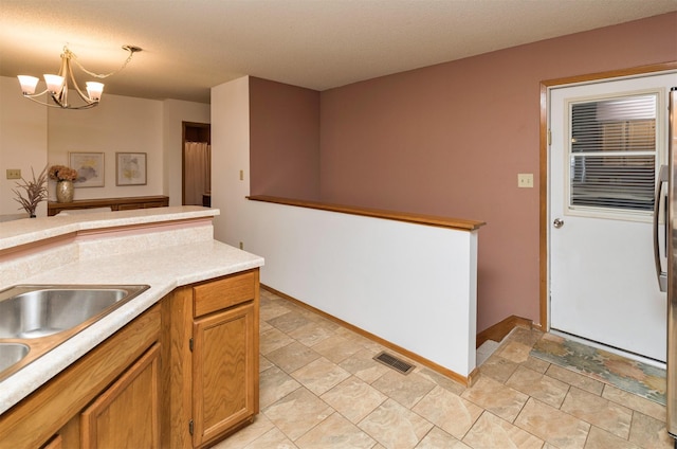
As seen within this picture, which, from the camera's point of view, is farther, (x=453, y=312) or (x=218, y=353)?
(x=453, y=312)

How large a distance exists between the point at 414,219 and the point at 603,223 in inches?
55.7

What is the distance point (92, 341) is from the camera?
1.01m

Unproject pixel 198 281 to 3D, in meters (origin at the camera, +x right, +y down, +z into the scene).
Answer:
(-0.57, 0.23, 1.57)

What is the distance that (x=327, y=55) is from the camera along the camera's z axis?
3.27 meters

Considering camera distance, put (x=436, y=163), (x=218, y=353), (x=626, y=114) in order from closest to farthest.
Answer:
(x=218, y=353) < (x=626, y=114) < (x=436, y=163)

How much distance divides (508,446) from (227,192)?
3609mm

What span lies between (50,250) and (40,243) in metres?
0.06

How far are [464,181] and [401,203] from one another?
0.73 metres

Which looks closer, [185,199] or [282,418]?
[282,418]

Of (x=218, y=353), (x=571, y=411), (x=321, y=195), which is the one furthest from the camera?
(x=321, y=195)

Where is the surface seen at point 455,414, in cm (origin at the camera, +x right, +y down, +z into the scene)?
(60, 98, 199)

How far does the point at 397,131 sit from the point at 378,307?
1.91 metres

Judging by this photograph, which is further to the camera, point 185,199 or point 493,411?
point 185,199

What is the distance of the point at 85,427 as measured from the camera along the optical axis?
1.03m

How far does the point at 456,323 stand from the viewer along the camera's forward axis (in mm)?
2264

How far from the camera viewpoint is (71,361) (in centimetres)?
94

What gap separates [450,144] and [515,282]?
1299 millimetres

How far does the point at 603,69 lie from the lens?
2.59 metres

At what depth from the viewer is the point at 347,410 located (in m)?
2.02

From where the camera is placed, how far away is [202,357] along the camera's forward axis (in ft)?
5.32

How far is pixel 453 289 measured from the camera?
7.39 ft

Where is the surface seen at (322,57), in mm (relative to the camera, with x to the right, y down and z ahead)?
(-141, -1436, 3324)
